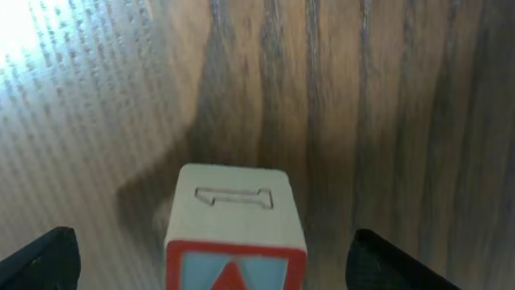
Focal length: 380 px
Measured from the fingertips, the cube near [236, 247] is 1.9cm away.
